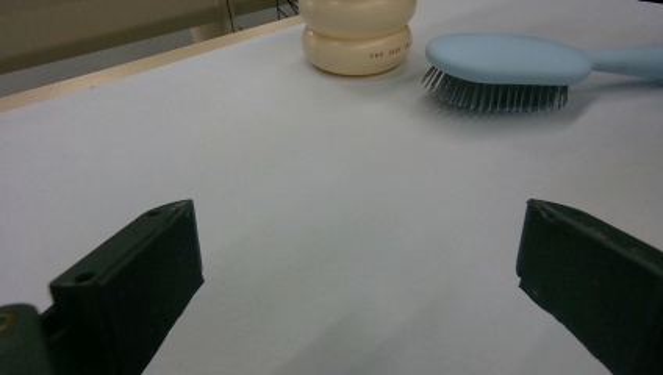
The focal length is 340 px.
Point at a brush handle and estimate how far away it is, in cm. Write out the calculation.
Location: (634, 61)
Edge pixels: (623, 49), (623, 74)
Size in pixels = 74 - 49 = 25 px
Real size ≈ 1.9 cm
Depth = focal length × real size / size in pixels = 340 × 1.9 / 25 = 25.8 cm
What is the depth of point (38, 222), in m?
0.19
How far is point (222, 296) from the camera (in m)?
0.15
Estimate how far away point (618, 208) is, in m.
0.19
